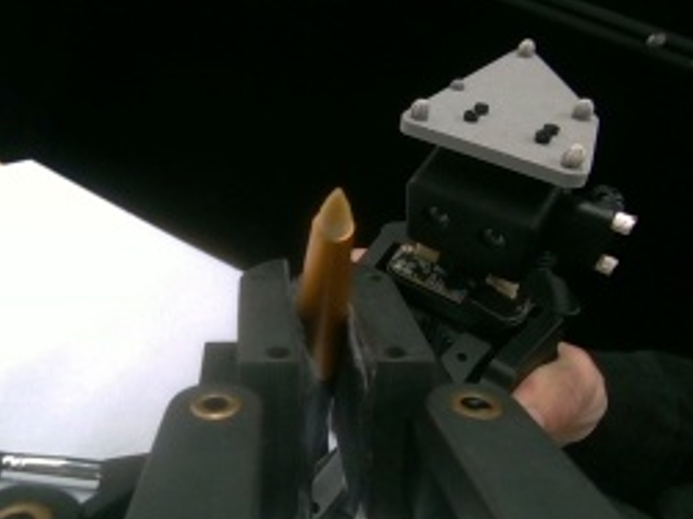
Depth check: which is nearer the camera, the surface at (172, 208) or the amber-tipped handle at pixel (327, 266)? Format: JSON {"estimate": "amber-tipped handle at pixel (327, 266)"}
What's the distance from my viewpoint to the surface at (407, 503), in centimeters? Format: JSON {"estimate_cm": 8.1}
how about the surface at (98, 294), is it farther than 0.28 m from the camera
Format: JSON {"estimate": true}
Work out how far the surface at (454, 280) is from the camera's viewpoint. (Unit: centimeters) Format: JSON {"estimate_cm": 20.6}
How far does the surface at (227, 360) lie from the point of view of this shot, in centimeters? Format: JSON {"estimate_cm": 9.0}
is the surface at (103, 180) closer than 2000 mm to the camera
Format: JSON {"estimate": true}
